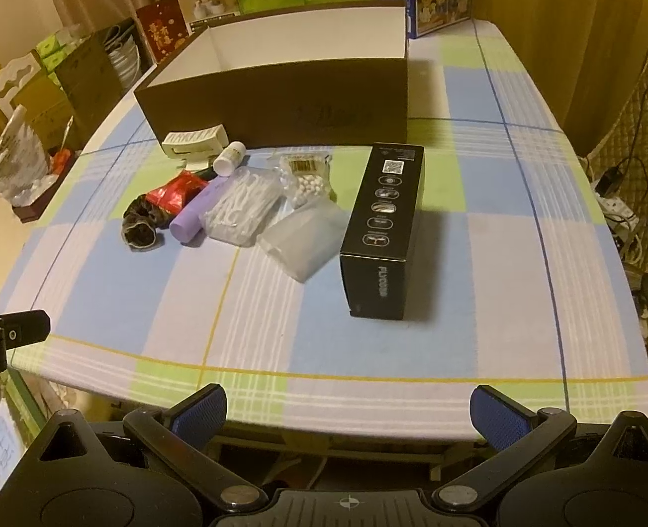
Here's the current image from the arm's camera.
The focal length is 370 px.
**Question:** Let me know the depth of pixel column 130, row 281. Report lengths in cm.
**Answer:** Approximately 36.4 centimeters.

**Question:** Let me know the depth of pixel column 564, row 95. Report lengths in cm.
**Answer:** Approximately 77.5 centimeters.

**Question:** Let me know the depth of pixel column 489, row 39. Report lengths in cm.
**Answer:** Approximately 60.5 centimeters.

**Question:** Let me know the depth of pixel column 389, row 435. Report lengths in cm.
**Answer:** Approximately 24.0 centimeters.

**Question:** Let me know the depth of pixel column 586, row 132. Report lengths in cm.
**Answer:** Approximately 84.8 centimeters.

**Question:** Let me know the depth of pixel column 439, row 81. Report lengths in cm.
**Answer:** Approximately 50.9 centimeters.

